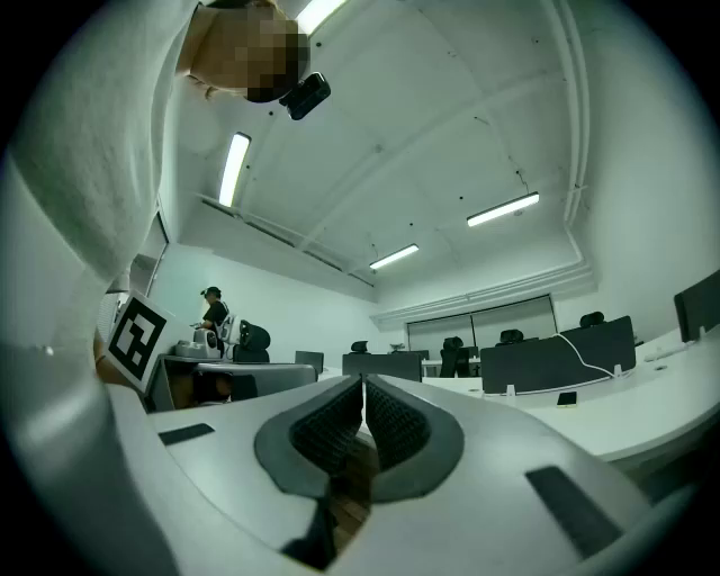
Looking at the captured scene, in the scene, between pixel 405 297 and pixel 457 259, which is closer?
pixel 457 259

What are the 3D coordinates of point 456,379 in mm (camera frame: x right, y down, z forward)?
(794, 762, 1255)

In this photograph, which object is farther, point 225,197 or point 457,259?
point 457,259

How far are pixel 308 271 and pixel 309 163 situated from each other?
7.613ft

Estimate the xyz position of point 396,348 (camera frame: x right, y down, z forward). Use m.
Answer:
(0.731, 1.273, 3.626)

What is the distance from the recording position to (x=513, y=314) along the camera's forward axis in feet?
9.38

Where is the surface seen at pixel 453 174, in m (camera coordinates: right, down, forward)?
(1.383, -1.780, 2.122)

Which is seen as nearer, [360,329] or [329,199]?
[329,199]

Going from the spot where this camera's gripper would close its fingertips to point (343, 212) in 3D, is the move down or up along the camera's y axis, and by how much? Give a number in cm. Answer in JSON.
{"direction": "up", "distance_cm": 142.8}

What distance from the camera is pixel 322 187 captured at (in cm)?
251.0

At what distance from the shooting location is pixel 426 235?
11.120 feet

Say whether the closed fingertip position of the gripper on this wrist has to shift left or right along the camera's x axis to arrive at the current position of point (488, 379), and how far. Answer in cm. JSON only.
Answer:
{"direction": "right", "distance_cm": 63.3}

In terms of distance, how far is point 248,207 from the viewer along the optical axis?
8.775 feet

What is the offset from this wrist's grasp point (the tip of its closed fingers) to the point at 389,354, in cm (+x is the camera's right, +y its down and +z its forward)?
(19.5, 40.6, 105.9)

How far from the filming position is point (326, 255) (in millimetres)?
4375

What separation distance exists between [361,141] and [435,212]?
1.82 metres

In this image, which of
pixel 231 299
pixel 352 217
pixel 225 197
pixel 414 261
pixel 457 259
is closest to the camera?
pixel 225 197

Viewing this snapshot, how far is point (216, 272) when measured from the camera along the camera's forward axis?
95.88 inches

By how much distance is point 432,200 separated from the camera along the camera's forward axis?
2654 mm

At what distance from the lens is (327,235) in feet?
12.15

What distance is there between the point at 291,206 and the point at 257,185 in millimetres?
735

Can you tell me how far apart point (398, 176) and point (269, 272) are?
2953 mm

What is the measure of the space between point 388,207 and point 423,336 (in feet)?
10.77

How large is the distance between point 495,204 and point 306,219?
3.67 metres

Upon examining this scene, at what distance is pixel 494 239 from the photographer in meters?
3.12

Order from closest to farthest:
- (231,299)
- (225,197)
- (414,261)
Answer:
1. (225,197)
2. (231,299)
3. (414,261)

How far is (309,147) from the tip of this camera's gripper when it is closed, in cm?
279.7
